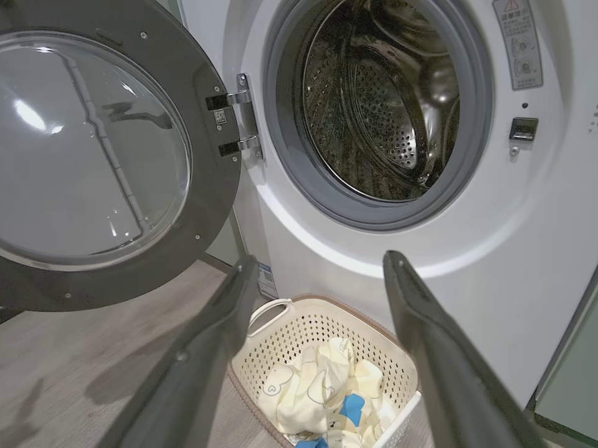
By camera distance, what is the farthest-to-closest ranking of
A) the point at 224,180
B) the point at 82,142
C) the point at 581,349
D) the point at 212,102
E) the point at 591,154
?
the point at 224,180
the point at 212,102
the point at 82,142
the point at 581,349
the point at 591,154

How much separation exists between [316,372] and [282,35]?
475 mm

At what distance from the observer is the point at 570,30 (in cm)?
21.4

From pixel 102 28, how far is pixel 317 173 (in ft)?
1.166

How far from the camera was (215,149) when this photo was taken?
1.659ft

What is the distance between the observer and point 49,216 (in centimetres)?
41.5

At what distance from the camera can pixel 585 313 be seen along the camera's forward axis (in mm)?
309

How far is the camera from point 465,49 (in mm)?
282

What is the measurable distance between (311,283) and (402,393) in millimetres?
258

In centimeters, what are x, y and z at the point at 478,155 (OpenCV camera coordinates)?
(20.0, -7.6, 32.5)

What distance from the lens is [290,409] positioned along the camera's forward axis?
0.389 m

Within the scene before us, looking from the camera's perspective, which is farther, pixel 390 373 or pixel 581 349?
pixel 390 373

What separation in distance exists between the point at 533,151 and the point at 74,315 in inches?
46.37

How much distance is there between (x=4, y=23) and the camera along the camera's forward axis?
0.319 m

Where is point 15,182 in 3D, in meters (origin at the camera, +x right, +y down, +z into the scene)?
(-0.348, -0.052, 0.383)

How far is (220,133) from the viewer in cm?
50.2

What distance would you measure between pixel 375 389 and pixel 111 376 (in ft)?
1.974

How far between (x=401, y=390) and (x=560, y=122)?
439 millimetres

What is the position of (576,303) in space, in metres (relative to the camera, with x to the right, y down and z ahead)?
(0.308, 0.089, 0.309)

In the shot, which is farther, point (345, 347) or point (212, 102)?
point (345, 347)

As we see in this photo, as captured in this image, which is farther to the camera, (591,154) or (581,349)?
(581,349)

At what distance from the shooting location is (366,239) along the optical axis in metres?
0.498

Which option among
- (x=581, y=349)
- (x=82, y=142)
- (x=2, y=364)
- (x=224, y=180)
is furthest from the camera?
(x=2, y=364)
